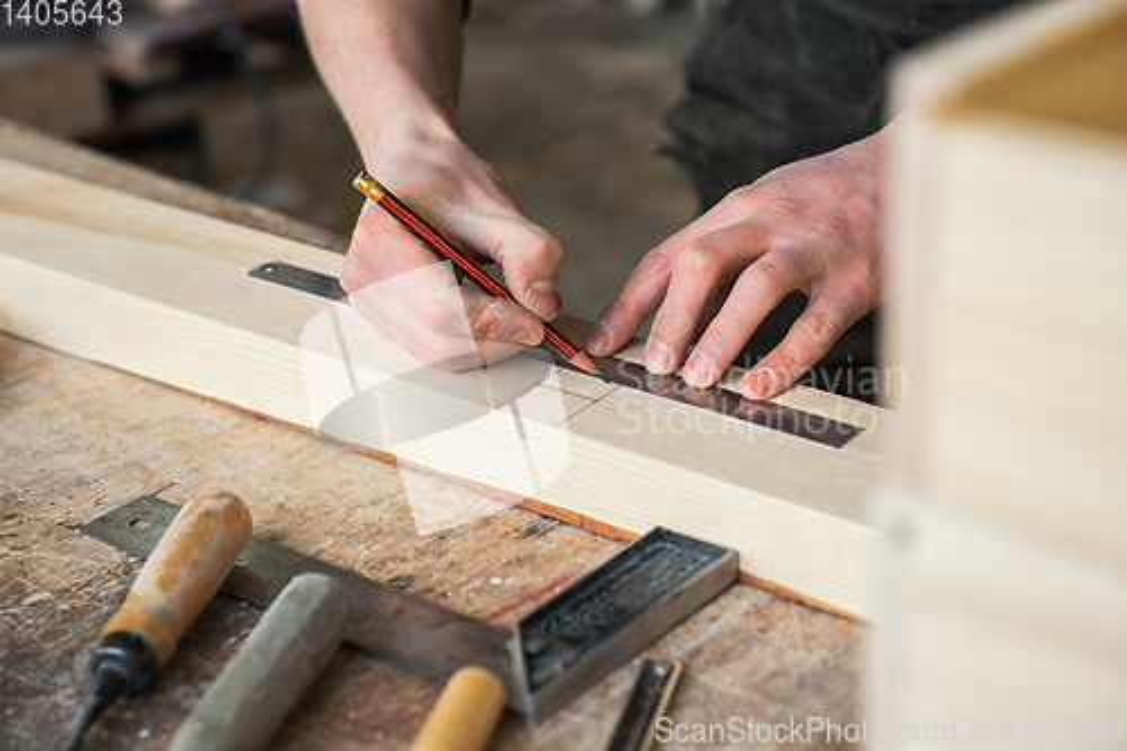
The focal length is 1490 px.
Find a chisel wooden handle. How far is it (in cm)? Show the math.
Location: (176, 580)
Edges: (131, 691), (235, 497)
Size in the image = √((235 − 131)² + (691 − 497)²) = 220 px
True size ≈ 9.5 cm
Depth = focal length × true size ÷ size in the image = 1490 × 9.5 ÷ 220 = 64.3 cm
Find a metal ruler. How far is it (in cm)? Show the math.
Location: (632, 375)
Edges: (249, 271), (853, 438)
Size in the image = √((853 − 249)² + (438 − 271)²) = 627 px
True size ≈ 31.1 cm
Depth = focal length × true size ÷ size in the image = 1490 × 31.1 ÷ 627 = 73.9 cm
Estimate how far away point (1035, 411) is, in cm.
47.4
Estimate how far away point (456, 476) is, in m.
0.752
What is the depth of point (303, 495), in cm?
74.1
